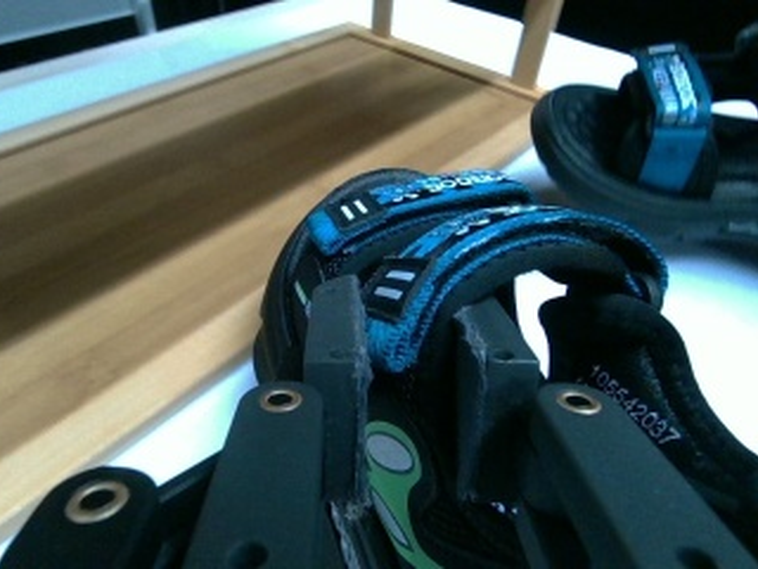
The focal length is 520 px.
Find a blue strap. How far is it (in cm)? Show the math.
Position in the image: (669, 65)
Edges: (670, 46), (678, 190)
Size in pixels = sqrt((678 - 670)^2 + (190 - 46)^2) = 144 px
Real size: about 6.3 cm
Distance from the camera = focal length * real size / size in pixels = 520 * 6.3 / 144 = 22.8 cm
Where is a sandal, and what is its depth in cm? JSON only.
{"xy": [699, 174], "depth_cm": 22.0}
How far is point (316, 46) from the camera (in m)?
0.424
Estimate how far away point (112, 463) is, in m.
0.170
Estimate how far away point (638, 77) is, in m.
0.226
